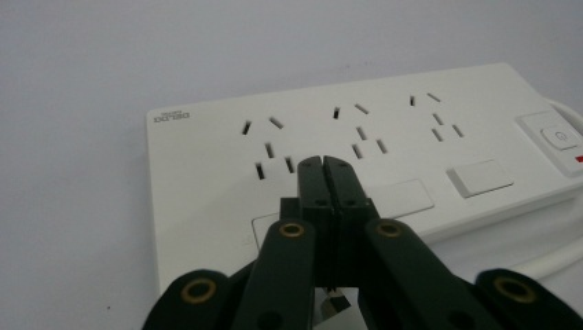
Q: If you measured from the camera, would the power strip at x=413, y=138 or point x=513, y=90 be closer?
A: The power strip at x=413, y=138
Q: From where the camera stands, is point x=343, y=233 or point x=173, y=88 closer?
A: Point x=343, y=233
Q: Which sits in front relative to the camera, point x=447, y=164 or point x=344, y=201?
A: Point x=344, y=201
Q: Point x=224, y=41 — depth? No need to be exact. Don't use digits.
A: Two hundred three millimetres
